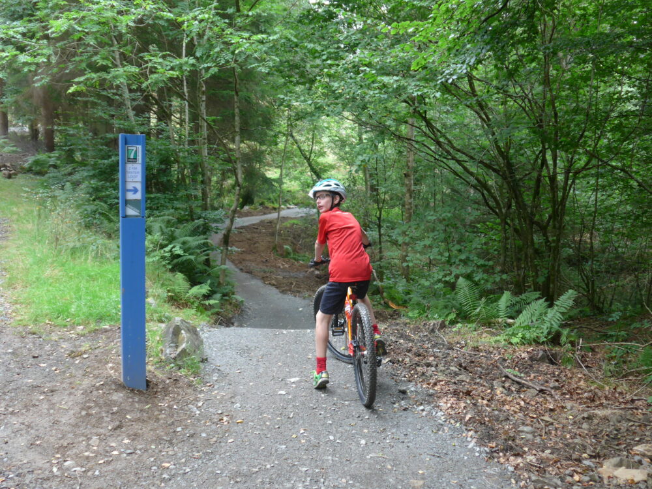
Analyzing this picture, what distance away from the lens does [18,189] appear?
14344mm

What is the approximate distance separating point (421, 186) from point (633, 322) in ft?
21.2

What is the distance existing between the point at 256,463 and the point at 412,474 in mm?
1114

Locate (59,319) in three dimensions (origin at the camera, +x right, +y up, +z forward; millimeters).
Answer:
(-3210, -907, 5242)

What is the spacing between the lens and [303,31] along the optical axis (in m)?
8.67

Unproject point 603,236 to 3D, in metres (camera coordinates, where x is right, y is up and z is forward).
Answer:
(5.31, 0.16, 8.32)

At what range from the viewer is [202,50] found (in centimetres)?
894

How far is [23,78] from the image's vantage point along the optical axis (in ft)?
44.2

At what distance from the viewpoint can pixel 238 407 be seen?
3973 millimetres

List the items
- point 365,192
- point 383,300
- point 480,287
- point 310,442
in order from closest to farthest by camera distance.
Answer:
point 310,442
point 480,287
point 383,300
point 365,192

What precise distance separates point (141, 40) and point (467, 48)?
10084 millimetres

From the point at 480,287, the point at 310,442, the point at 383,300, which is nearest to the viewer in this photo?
the point at 310,442

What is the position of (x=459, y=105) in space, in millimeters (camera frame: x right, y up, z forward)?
(2490, 2587, 8086)

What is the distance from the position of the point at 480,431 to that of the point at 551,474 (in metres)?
0.63

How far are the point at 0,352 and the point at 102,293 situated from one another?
1733mm

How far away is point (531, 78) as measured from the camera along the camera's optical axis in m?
6.61

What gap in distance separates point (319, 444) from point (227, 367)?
1.79 m

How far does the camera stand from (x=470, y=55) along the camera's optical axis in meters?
4.81

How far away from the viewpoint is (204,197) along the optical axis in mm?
12695

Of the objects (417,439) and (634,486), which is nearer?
(634,486)

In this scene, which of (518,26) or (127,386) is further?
(518,26)

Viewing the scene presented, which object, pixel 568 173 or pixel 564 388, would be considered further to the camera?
pixel 568 173

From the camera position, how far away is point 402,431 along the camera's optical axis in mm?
3652
